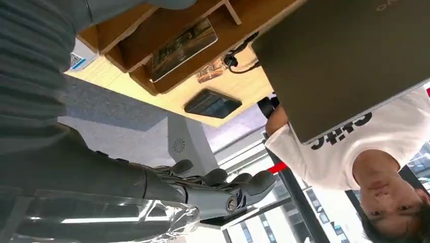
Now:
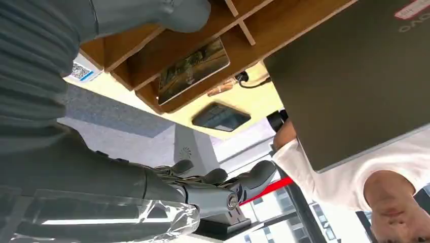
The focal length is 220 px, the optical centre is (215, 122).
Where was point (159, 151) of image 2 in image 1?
[153, 145]
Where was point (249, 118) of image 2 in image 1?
[240, 104]
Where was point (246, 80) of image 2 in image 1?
[235, 65]
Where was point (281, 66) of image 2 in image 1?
[269, 48]
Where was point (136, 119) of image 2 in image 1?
[128, 113]
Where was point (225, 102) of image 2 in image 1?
[216, 88]
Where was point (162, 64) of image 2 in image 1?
[154, 45]
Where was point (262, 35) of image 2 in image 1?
[247, 14]
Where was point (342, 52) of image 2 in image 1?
[325, 33]
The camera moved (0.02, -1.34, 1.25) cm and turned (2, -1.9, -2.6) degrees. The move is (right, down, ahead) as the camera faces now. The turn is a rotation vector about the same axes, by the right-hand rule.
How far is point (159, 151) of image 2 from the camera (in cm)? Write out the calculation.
Match in image 1: (153, 145)
Lens distortion: small
Corrected for the turn = (153, 145) rotated by (-2, 1.9, 2.6) degrees = (159, 150)
Shift in y = 150 - 151 = -1 px, too small to triangulate
Depth by eye ≈ 236.6 cm
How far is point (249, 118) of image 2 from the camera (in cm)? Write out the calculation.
Match in image 1: (240, 104)
Lens distortion: small
Corrected for the turn = (240, 104) rotated by (-2, 1.9, 2.6) degrees = (248, 113)
Shift in y = 113 - 118 = -5 px, too small to triangulate
Depth by eye ≈ 58.5 cm
